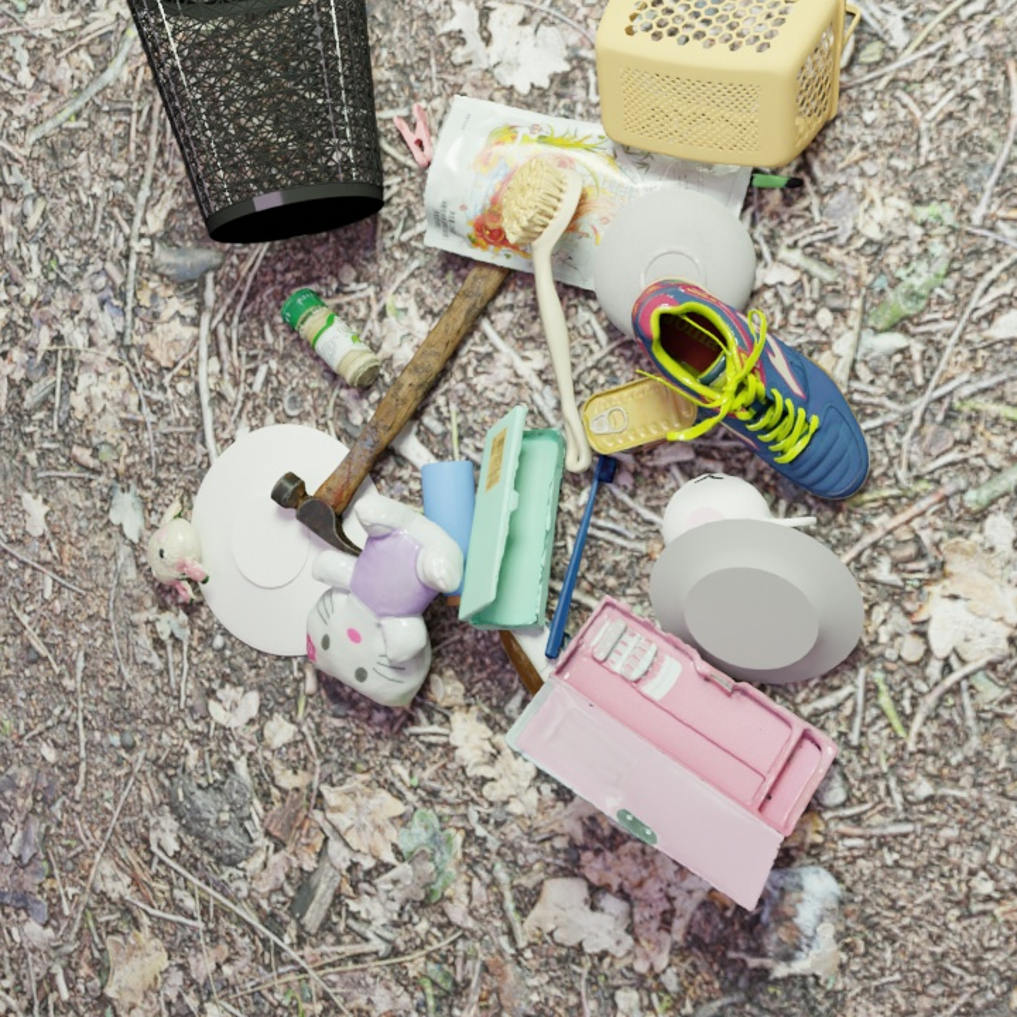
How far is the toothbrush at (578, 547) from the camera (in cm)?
111.6
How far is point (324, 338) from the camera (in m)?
1.22
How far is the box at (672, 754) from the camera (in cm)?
104.8
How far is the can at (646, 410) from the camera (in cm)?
110.5
